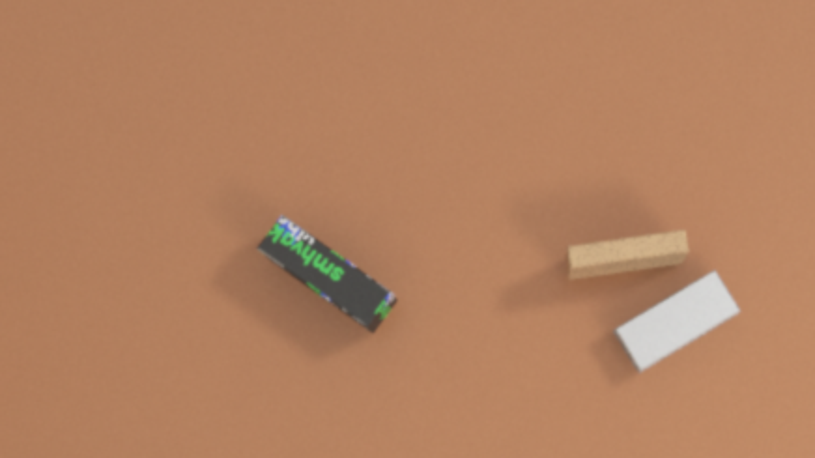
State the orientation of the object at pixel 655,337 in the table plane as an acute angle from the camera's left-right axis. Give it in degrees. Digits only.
30
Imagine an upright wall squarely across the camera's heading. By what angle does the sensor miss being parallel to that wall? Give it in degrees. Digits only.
77
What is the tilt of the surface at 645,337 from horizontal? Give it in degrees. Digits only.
0
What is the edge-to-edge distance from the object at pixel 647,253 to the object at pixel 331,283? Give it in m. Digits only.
0.08
